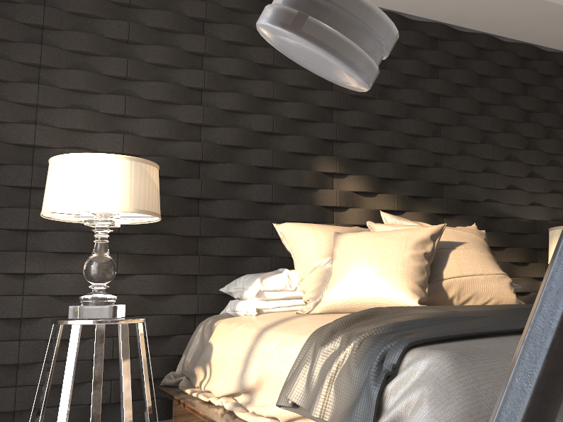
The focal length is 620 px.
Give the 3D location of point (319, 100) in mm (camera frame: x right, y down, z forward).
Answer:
(226, -653, 3668)

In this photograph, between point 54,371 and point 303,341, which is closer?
point 303,341

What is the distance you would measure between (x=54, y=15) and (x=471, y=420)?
9.12 ft

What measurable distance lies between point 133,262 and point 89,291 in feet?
0.79

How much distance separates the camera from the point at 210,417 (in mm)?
2291

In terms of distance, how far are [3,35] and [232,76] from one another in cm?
113

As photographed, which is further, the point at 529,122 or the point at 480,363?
the point at 529,122

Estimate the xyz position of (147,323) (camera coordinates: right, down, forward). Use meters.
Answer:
(-0.65, 0.55, 3.13)

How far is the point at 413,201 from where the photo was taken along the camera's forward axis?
3.85 metres

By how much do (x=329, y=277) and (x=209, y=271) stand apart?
790 mm

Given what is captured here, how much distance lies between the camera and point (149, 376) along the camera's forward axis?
3100 millimetres

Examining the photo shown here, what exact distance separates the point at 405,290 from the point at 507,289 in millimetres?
577

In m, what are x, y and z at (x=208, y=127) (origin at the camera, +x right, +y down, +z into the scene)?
(-0.39, -0.45, 3.41)

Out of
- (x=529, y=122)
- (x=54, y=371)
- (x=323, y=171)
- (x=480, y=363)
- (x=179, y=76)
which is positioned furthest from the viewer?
(x=529, y=122)

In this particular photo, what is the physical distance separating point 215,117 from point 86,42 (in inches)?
29.0

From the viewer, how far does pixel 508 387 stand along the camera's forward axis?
0.26m

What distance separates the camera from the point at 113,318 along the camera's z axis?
2590mm

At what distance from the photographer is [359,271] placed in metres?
2.49

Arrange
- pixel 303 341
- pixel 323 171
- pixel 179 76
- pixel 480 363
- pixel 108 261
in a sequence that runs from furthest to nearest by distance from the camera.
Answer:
pixel 323 171, pixel 179 76, pixel 108 261, pixel 303 341, pixel 480 363

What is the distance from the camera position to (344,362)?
1694 mm

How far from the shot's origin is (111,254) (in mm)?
3105

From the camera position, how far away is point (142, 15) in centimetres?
333
